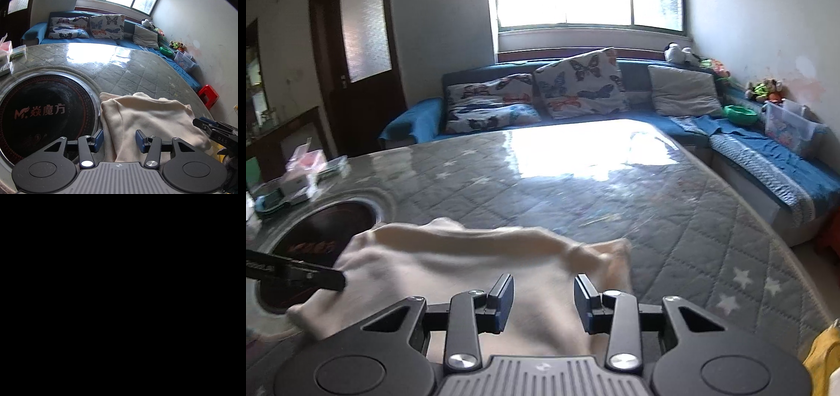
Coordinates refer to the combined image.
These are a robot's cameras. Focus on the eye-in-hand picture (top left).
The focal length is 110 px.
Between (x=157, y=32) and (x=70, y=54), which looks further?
(x=157, y=32)

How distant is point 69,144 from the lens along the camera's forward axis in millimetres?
89

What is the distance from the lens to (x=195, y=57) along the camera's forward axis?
5.274 feet

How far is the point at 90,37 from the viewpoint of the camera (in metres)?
1.38

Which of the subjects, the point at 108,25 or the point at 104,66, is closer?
the point at 104,66

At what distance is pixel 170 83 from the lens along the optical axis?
40.6cm

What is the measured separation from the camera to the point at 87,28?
1.40m

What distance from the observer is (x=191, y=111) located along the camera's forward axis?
27.5cm

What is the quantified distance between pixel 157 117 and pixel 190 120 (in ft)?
0.37

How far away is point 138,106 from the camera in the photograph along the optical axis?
0.22m

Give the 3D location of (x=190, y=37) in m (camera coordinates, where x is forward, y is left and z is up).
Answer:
(1.587, -1.429, 1.364)

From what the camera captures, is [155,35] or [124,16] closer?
[124,16]

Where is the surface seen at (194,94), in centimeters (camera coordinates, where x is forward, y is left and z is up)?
(43.4, -35.1, 4.9)

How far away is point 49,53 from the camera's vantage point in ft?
0.96

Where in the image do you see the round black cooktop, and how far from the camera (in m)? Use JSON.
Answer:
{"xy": [44, 113], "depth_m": 0.174}

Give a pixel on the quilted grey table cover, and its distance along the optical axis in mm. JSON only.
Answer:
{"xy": [133, 74], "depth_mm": 352}

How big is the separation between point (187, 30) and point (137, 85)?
2383 mm

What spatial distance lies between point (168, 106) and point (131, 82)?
0.13 meters

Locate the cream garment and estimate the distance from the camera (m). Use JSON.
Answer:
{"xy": [148, 118], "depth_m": 0.202}

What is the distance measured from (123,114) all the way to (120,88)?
11.2 centimetres
